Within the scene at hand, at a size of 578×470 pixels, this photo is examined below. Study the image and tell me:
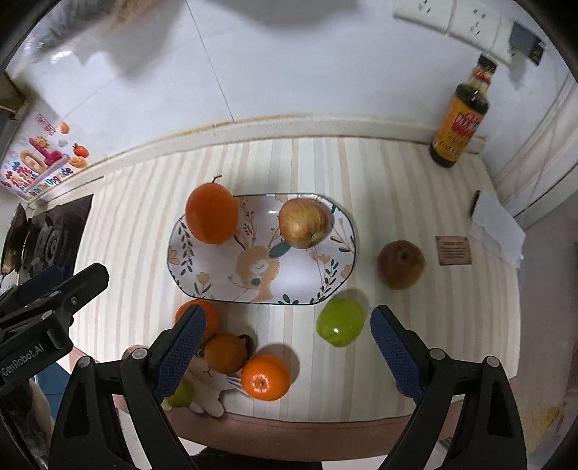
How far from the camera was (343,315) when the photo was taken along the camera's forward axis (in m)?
0.243

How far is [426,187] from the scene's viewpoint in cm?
33.3

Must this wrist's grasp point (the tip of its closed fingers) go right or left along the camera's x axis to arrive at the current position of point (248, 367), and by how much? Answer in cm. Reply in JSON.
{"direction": "left", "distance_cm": 4.8}

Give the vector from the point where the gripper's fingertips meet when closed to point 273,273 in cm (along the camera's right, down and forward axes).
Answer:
(-2.0, 0.2, 18.0)

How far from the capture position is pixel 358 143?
14.79 inches

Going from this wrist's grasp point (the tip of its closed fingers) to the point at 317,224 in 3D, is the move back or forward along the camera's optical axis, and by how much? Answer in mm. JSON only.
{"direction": "forward", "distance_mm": 142}

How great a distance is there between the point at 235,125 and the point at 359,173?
246mm

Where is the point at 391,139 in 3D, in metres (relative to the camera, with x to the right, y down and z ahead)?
(0.208, -0.211, 0.375)

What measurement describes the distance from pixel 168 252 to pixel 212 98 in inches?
10.78

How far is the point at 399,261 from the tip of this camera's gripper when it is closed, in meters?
0.183

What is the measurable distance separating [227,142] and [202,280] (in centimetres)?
27.9

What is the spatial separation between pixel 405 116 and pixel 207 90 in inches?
14.11

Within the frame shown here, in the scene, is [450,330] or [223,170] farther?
[223,170]

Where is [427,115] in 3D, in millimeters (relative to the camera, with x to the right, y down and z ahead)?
(266, -247, 307)

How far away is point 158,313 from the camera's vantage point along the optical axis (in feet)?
1.040

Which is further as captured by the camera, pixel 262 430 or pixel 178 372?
pixel 262 430

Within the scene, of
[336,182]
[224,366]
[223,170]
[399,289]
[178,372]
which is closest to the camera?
[178,372]

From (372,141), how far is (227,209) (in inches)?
11.74

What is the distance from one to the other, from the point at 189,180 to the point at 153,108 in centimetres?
17.1

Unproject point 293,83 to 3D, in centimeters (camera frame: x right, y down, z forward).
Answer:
(1.0, -26.1, 29.2)

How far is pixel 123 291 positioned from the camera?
33.7cm

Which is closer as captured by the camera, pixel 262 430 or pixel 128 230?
pixel 262 430

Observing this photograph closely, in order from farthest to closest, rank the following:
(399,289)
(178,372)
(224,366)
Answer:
(399,289) → (224,366) → (178,372)

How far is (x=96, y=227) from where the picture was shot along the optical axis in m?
0.401

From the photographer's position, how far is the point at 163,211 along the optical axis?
37.9 centimetres

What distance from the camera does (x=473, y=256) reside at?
28.3cm

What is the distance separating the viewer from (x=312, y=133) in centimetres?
38.5
